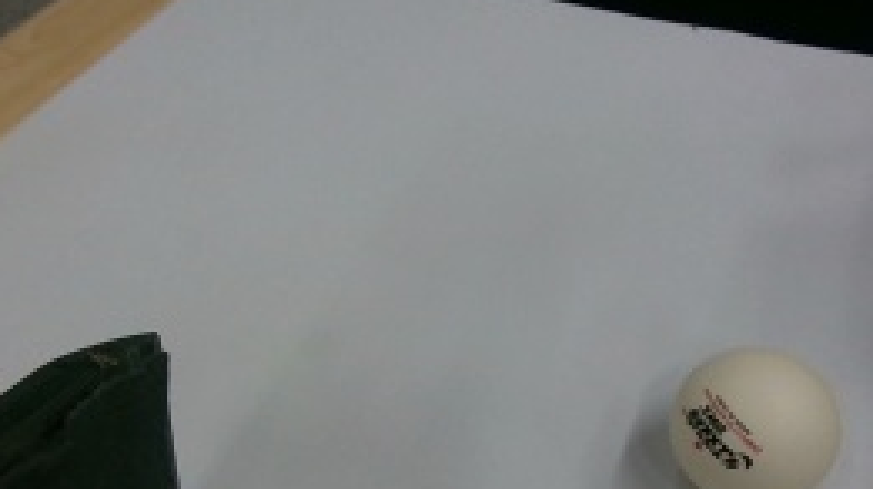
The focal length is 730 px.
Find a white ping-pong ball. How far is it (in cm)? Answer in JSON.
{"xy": [754, 420], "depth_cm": 16.2}
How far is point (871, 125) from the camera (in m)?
0.28
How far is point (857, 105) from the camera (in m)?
0.29
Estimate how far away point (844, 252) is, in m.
0.24
